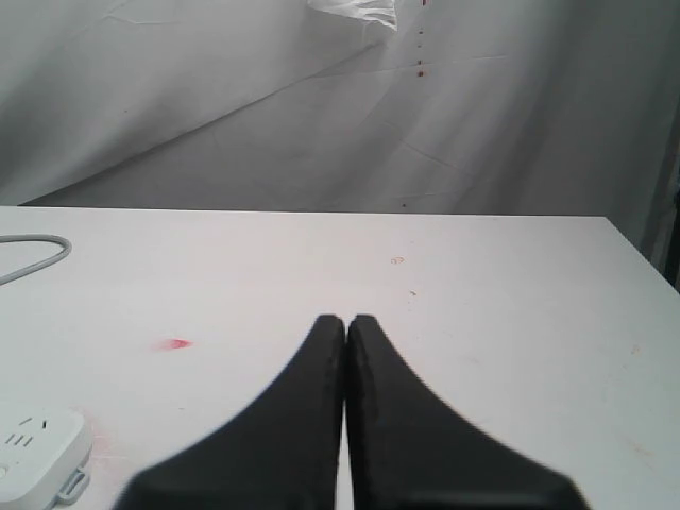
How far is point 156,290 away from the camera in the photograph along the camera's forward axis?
532 mm

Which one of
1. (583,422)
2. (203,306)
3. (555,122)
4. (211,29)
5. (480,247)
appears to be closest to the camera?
(583,422)

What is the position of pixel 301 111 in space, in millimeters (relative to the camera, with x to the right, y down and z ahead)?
(-68, -216, 930)

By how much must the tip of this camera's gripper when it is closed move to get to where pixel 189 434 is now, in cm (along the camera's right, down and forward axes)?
(-10.5, 10.6, 24.5)

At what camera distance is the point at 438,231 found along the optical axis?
66.2 cm

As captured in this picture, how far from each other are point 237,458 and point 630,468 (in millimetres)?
370

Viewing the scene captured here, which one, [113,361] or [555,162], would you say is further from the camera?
[555,162]

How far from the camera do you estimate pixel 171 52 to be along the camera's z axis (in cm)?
88.1

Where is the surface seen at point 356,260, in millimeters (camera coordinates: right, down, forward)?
(19, 32, 589)

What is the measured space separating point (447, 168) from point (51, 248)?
0.664 m

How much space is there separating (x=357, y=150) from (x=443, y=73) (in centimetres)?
19.9

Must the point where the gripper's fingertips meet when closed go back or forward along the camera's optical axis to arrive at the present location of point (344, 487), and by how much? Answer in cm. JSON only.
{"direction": "forward", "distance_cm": 21.5}

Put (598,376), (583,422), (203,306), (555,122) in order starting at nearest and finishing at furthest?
(583,422) → (598,376) → (203,306) → (555,122)

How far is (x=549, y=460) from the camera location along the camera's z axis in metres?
0.348

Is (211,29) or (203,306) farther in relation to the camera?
(211,29)

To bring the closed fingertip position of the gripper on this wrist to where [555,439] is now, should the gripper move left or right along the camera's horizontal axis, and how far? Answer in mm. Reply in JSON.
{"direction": "right", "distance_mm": 147}

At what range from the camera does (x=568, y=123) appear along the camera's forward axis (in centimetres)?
93.5

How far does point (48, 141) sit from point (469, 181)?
0.772 meters

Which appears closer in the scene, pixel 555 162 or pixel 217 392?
pixel 217 392

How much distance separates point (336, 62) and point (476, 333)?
58.2cm

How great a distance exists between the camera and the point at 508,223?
2.240 feet

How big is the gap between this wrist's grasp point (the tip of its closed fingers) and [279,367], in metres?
0.320

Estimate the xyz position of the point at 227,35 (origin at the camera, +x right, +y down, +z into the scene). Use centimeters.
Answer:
(-18.4, -32.6, 87.1)

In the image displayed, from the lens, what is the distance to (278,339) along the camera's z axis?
0.460 metres

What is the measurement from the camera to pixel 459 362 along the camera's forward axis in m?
0.434

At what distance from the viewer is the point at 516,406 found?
0.392 metres

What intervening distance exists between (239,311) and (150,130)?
0.570 metres
